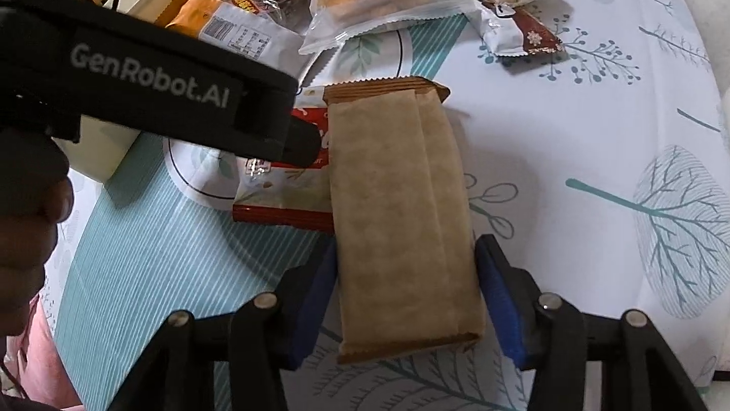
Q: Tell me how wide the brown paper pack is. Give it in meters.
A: roughly 0.055 meters
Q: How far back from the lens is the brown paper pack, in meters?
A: 0.123 meters, roughly.
